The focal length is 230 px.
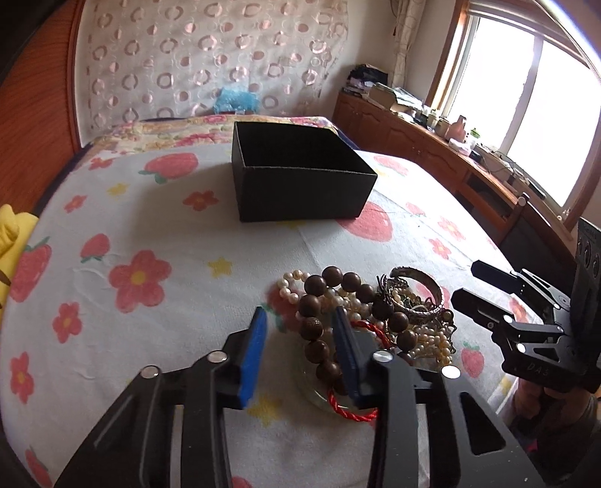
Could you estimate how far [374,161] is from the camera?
0.383m

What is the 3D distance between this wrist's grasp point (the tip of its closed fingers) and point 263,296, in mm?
39

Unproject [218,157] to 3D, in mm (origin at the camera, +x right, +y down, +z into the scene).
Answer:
(-111, -133, 281)

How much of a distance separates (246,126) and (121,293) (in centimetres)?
22.3

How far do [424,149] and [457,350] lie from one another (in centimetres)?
148.7

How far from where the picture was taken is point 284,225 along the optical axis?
0.701ft

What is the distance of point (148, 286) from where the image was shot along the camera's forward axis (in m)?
0.141

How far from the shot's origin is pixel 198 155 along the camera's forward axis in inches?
10.91

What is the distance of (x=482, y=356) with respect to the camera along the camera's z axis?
156 mm

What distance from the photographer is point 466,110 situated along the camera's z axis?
125.3 cm

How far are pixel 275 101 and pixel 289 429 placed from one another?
7.287 feet

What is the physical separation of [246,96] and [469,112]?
190.7 centimetres

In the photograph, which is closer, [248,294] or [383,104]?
[248,294]

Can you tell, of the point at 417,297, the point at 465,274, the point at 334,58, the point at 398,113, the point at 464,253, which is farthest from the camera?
the point at 334,58

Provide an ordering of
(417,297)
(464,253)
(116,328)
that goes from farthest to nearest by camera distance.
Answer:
(464,253) > (417,297) > (116,328)

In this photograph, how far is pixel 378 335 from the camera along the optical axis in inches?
5.01

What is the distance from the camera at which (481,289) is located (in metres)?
0.218

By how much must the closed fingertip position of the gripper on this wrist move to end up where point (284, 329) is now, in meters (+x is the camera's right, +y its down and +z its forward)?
(-0.010, 0.014, 0.016)

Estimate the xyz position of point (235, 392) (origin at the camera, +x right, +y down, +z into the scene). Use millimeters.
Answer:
(-21, 45, 64)

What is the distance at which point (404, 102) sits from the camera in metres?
1.328

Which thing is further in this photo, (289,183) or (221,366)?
(289,183)

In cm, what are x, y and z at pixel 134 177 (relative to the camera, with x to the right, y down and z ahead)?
(-20.7, -9.8, 22.2)

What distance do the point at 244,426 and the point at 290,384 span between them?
0.038 meters

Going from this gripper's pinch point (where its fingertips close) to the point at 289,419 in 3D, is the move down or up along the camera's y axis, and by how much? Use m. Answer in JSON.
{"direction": "down", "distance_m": 0.058}

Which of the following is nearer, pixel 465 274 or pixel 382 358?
pixel 382 358

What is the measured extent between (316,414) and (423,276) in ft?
0.487

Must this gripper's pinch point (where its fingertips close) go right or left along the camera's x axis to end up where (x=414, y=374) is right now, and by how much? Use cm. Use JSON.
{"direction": "right", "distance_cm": 4.1}
